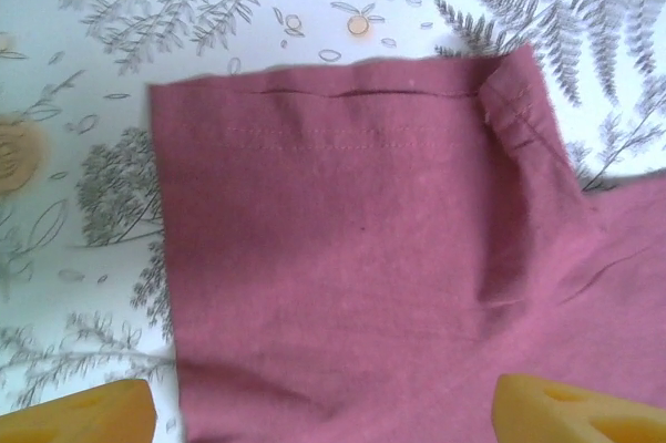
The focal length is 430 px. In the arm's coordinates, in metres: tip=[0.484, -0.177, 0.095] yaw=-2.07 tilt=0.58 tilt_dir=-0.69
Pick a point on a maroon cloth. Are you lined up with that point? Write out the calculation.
Maroon cloth: pixel (389, 243)
Going straight down, the gripper lands at: (299, 350)
Error right in the picture ≈ 0.036 m
Error up in the picture ≈ 0.041 m
Picture right, in the arm's axes = (cos(yaw), sin(yaw)) = (cos(-2.07), sin(-2.07)) = (-0.479, -0.878)
Picture up, in the arm's axes = (-sin(yaw), cos(yaw)) = (0.878, -0.479)
Move = error right · picture right + error up · picture up = 0.036 · (-0.479, -0.878) + 0.041 · (0.878, -0.479) = (0.019, -0.051) m
Target = tip + move = (0.484, -0.177) + (0.019, -0.051) = (0.503, -0.228) m
Distance to move = √(0.019² + (-0.051)²) = 0.054 m
Lined up (within 0.02 m)? 0.054 ≥ 0.02, so no
